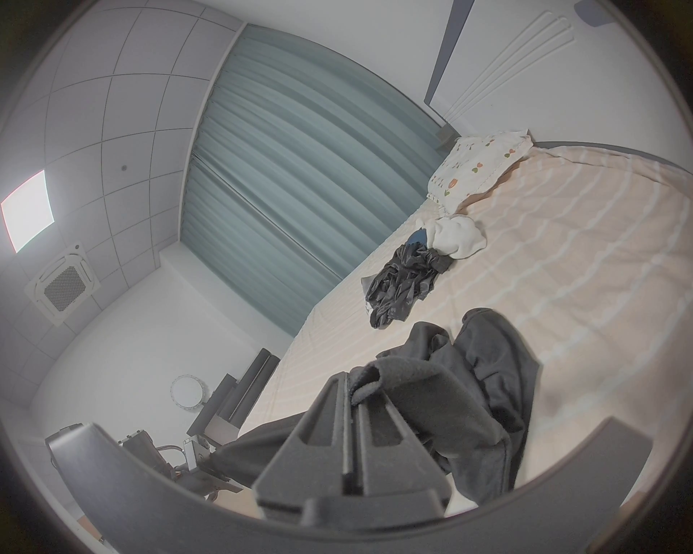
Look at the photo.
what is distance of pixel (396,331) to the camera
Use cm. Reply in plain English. Its depth is about 50.5 centimeters.
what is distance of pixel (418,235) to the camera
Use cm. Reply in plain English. Its depth is about 56.4 centimeters.
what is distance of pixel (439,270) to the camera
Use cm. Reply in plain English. Its depth is about 49.7 centimeters.
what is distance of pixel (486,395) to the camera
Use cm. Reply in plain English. Its depth is about 18.7 centimeters.
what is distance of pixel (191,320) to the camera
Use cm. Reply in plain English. Its depth is about 247.1 centimeters.
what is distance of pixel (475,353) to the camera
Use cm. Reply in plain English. Its depth is about 23.6 centimeters.
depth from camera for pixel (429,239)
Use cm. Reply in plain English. The camera is 48.4 centimeters from pixel (429,239).
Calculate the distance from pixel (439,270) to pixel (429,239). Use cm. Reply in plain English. ~9.3 centimeters
